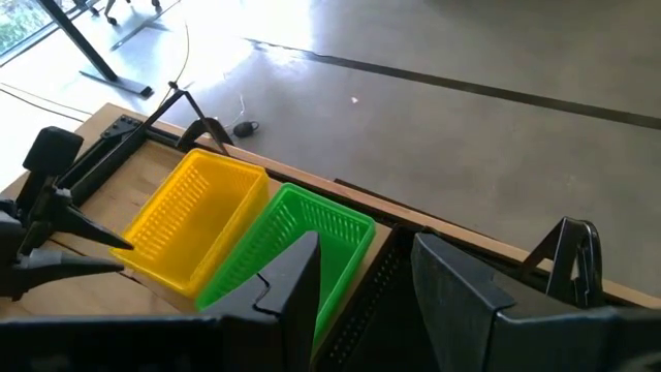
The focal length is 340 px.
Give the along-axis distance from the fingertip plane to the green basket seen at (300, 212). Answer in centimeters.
26.2 cm

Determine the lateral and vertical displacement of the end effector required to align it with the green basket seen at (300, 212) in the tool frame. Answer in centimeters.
left: 5.5 cm / down: 11.0 cm

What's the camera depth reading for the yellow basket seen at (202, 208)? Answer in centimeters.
44.3 cm

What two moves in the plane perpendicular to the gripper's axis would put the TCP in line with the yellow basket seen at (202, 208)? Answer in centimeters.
left: 18.9 cm / down: 12.5 cm

